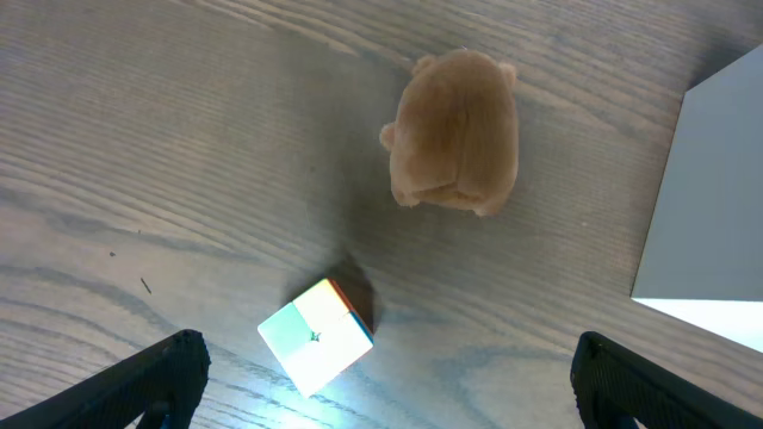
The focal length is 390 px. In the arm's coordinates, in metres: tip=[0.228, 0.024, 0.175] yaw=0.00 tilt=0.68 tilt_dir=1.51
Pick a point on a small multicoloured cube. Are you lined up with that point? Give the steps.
Small multicoloured cube: at (316, 334)
Spot straight below the gripper: (368, 319)
Offset right in the picture ≈ -0.031 m
Offset up in the picture ≈ -0.007 m
Picture right, in the arm's axes = (cos(yaw), sin(yaw)) = (cos(0.00), sin(0.00)) = (1.000, 0.000)
Picture up, in the arm's axes = (-sin(yaw), cos(yaw)) = (0.000, 1.000)
Move = offset right · picture right + offset up · picture up = -0.031 · (1.000, 0.000) + (-0.007) · (0.000, 1.000) = (-0.031, -0.007) m
Goal = tip + move = (0.228, 0.024) + (-0.031, -0.007) = (0.197, 0.017) m
Distance to move = √((-0.031)² + (-0.007)²) = 0.032 m
Lined up (within 0.02 m)? 0.032 ≥ 0.02, so no
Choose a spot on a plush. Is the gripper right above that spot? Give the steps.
Plush: at (448, 138)
Spot straight below the gripper: (368, 319)
Offset right in the picture ≈ 0.043 m
Offset up in the picture ≈ 0.106 m
Picture right, in the arm's axes = (cos(yaw), sin(yaw)) = (cos(0.00), sin(0.00)) = (1.000, 0.000)
Picture up, in the arm's axes = (-sin(yaw), cos(yaw)) = (0.000, 1.000)
Move = offset right · picture right + offset up · picture up = 0.043 · (1.000, 0.000) + 0.106 · (0.000, 1.000) = (0.043, 0.106) m
Goal = tip + move = (0.228, 0.024) + (0.043, 0.106) = (0.271, 0.130) m
Distance to move = √(0.043² + 0.106²) = 0.114 m
Lined up (within 0.02 m)? 0.114 ≥ 0.02, so no
